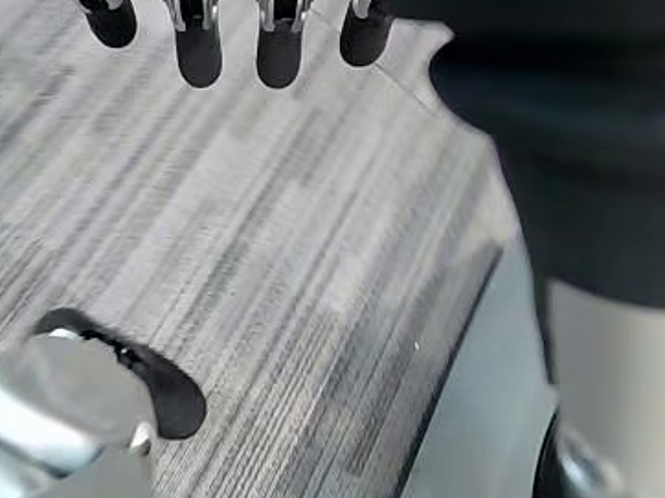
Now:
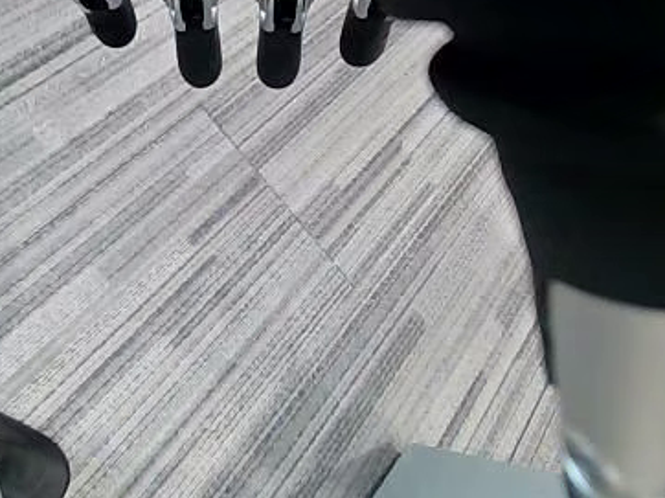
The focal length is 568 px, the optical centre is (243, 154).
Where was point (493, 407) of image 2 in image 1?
hidden
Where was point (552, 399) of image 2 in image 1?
hidden
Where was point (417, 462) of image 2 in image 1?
hidden
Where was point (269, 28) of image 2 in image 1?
on the gripper
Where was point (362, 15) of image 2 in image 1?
on the gripper
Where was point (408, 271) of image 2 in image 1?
hidden
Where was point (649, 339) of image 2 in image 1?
on the gripper
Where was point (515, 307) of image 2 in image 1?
hidden
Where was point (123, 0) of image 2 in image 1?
on the gripper
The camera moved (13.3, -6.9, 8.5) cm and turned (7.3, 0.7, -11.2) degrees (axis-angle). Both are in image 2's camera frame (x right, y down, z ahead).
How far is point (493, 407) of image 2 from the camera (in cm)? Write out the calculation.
Same point in image 1: hidden, so can't triangulate
Estimated depth ≈ 78.3 cm
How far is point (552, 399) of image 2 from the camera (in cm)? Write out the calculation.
Same point in image 1: hidden, so can't triangulate
Estimated depth ≈ 83.6 cm
